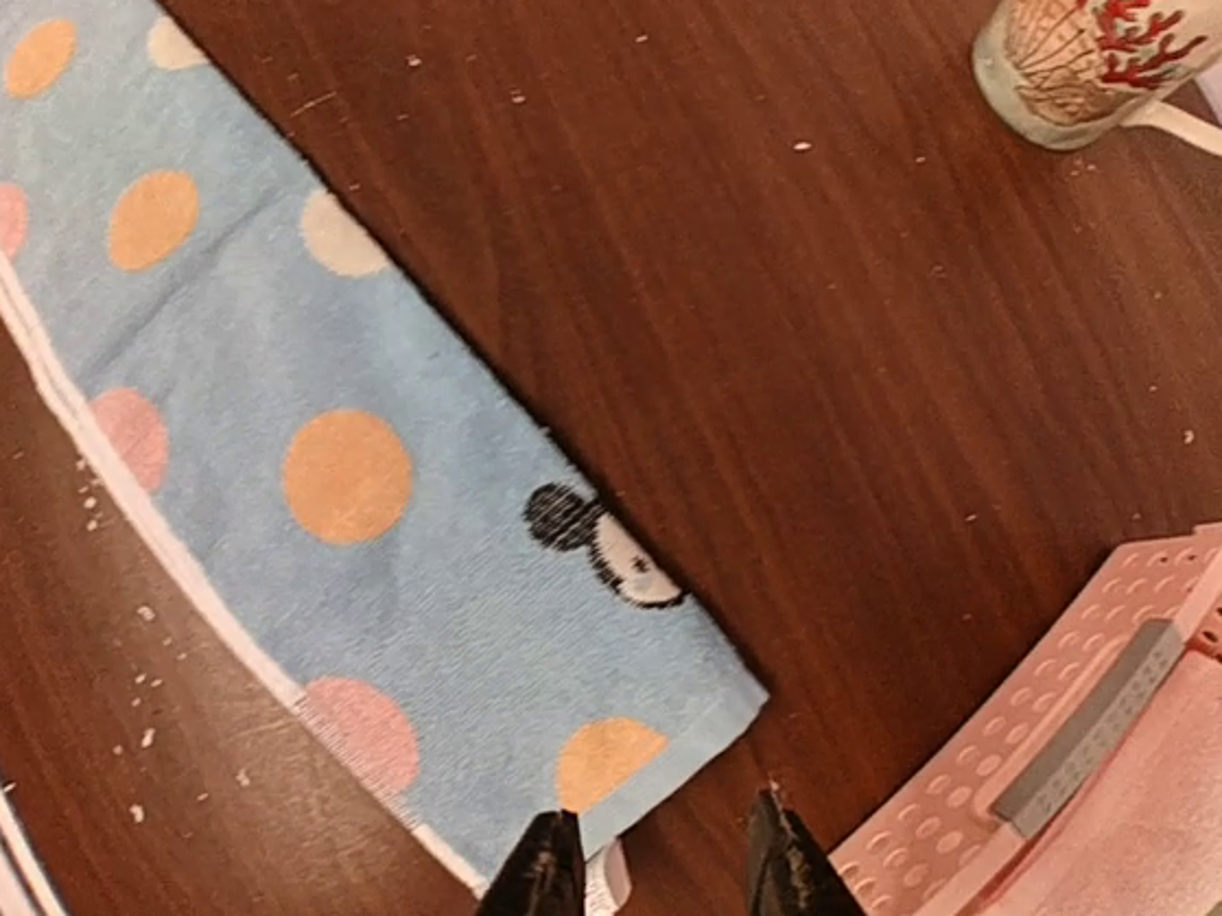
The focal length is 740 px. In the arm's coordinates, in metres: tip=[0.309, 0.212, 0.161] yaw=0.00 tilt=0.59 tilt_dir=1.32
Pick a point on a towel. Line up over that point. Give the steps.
Towel: pixel (390, 541)
Going straight down, the gripper lands at: (596, 689)
Error right in the picture ≈ -0.067 m
Error up in the picture ≈ 0.048 m
Picture right, in the arm's axes = (cos(yaw), sin(yaw)) = (cos(0.00), sin(0.00)) = (1.000, 0.000)
Picture up, in the arm's axes = (-sin(yaw), cos(yaw)) = (0.000, 1.000)
Move = error right × picture right + error up × picture up = -0.067 × (1.000, 0.000) + 0.048 × (0.000, 1.000) = (-0.067, 0.048) m
New position = tip + move = (0.309, 0.212) + (-0.067, 0.048) = (0.242, 0.260) m
Distance to move = √((-0.067)² + 0.048²) = 0.082 m
Lined up to begin with (within 0.02 m)? 0.082 ≥ 0.02, so no
